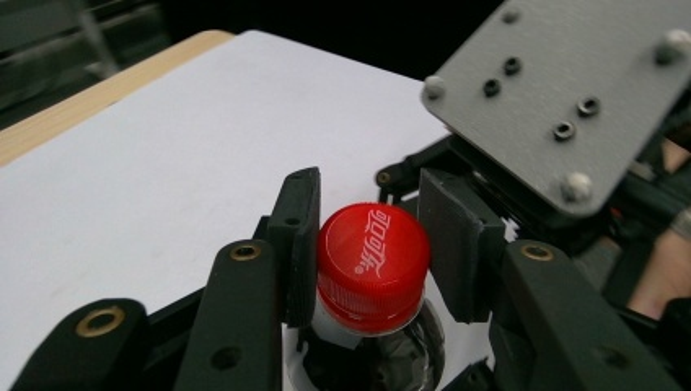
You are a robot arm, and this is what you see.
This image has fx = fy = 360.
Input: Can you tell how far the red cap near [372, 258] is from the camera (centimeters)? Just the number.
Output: 9.1
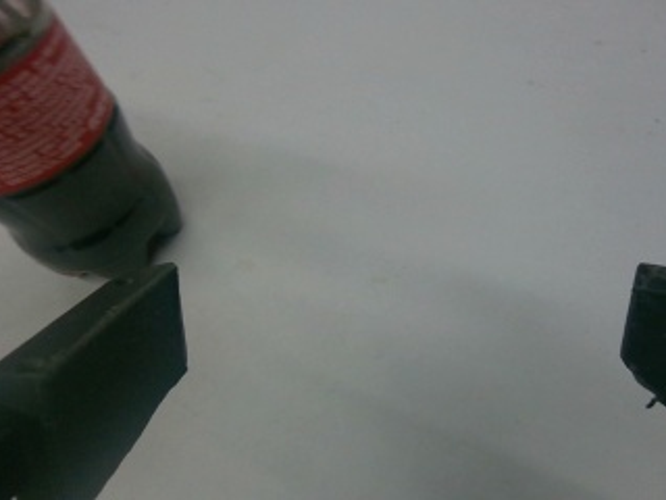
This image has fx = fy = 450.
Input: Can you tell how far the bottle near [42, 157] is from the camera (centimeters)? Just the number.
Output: 15.6
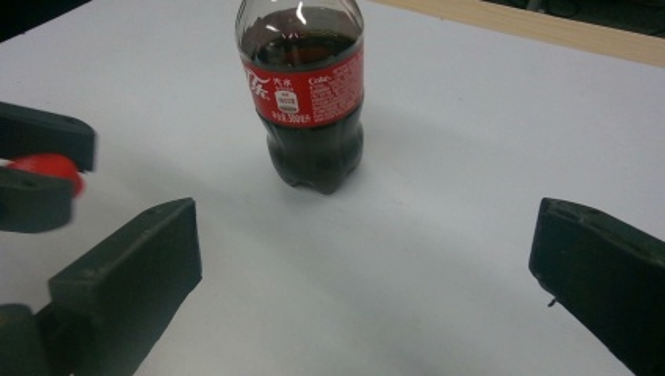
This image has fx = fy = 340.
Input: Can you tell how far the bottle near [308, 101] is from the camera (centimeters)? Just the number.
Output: 15.9
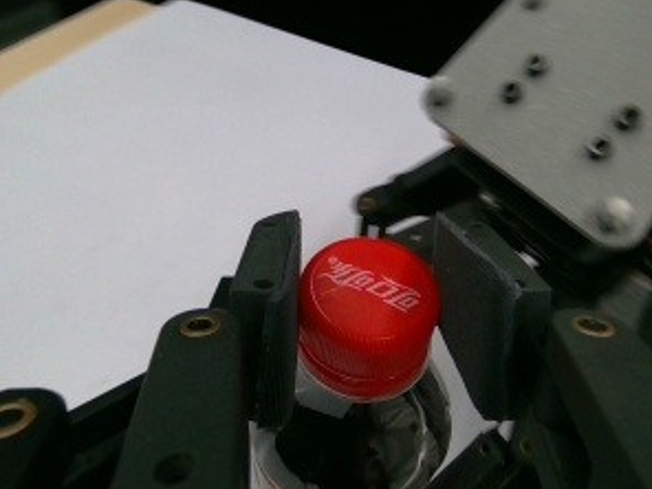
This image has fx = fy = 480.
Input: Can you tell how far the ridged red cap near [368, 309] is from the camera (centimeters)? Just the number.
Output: 10.8
